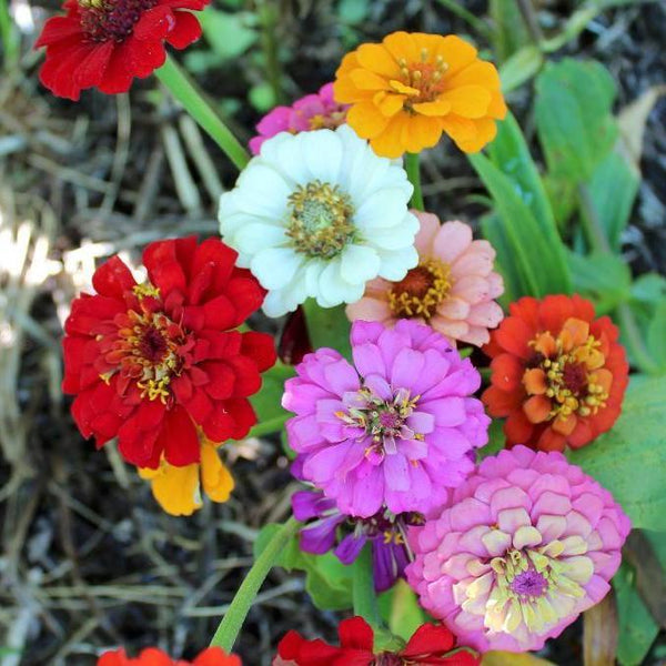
which is deeper the spot at pixel (516, 208) or the orange zinnia flower @ (420, 92) Answer: spot at pixel (516, 208)
From the camera, how far is the pink zinnia flower @ (517, 551)? Use mm. Answer: 450
Depth reading at the white zinnia flower @ (320, 219)? Use mm. Answer: 490
